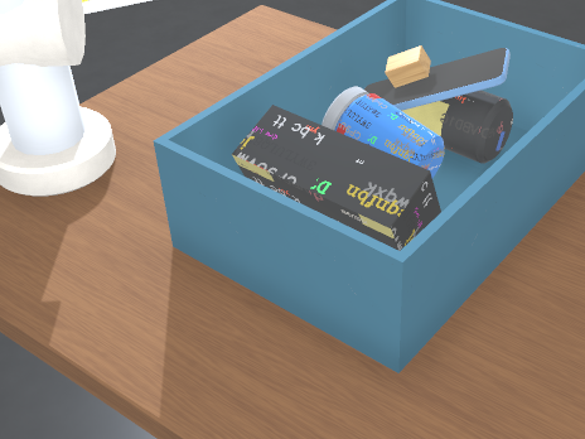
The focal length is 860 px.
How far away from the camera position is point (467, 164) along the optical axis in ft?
2.94

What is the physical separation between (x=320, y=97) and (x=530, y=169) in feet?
0.83

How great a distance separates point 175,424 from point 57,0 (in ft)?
1.29

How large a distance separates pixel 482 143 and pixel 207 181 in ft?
0.97

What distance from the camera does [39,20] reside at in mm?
789

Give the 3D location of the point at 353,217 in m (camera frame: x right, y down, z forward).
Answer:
(0.051, -0.002, 0.709)

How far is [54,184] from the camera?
88.3 cm

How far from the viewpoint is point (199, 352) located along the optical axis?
717 mm

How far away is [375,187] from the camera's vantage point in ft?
2.31

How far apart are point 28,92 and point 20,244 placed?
145 millimetres

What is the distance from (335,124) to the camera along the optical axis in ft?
2.60

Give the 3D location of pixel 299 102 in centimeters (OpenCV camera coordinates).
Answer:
(0.7, -11.9, 87.6)

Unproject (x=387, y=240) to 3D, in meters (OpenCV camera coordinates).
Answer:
(0.078, 0.017, 0.703)

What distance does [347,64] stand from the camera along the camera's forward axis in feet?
3.01

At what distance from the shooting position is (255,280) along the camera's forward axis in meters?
0.76

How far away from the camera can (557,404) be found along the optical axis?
65.2 centimetres
